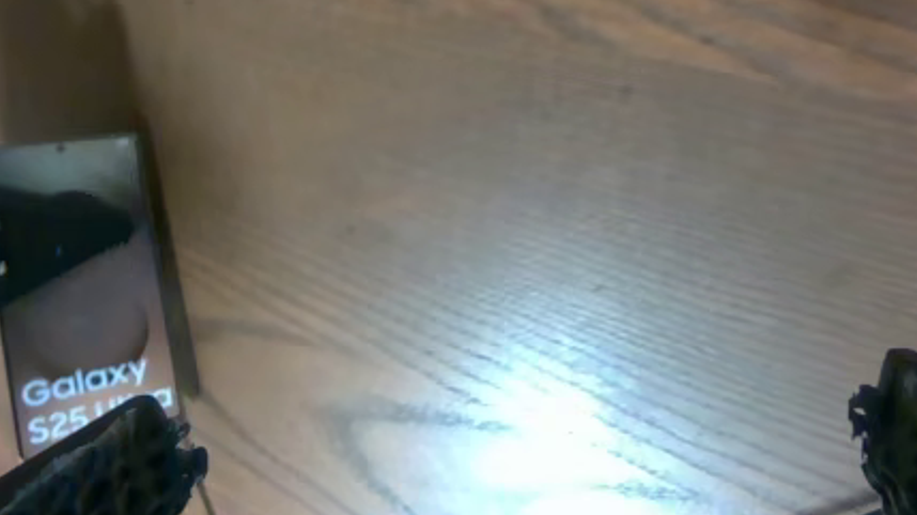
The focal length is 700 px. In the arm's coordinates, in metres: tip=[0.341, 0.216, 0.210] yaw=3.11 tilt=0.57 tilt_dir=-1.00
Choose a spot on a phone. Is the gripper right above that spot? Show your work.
Phone: pixel (92, 332)
Where the gripper would land: (671, 278)
Error right in the image ~ -0.296 m
Error up in the image ~ -0.038 m
Image right, in the arm's axes = (cos(yaw), sin(yaw)) = (cos(3.11), sin(3.11)) = (-1.000, 0.032)
Image up, in the arm's axes = (-sin(yaw), cos(yaw)) = (-0.032, -1.000)
Move = error right * image right + error up * image up = -0.296 * (-1.000, 0.032) + (-0.038) * (-0.032, -1.000) = (0.297, 0.029) m
New position = tip + move = (0.341, 0.216) + (0.297, 0.029) = (0.638, 0.245) m
Length of the move = sqrt(0.297**2 + 0.029**2) = 0.298 m
Lined up (within 0.02 m)? 0.298 >= 0.02, so no
